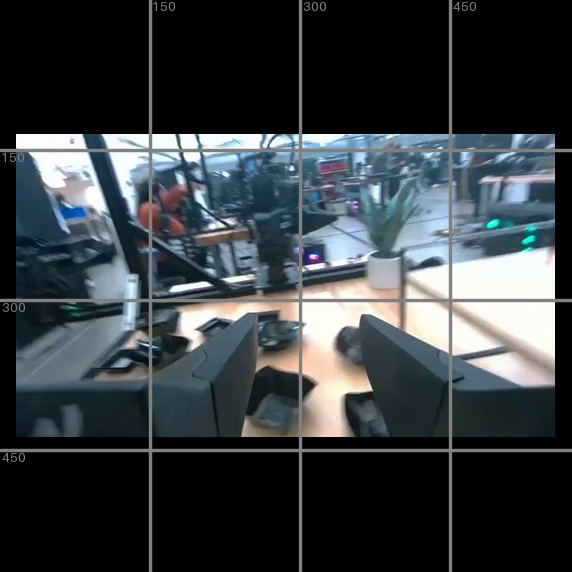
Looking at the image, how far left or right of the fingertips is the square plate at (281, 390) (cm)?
1.4 cm to the left
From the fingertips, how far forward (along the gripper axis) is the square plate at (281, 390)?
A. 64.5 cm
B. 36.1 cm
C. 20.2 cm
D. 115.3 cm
C.
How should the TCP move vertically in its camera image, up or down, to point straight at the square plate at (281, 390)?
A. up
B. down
B.
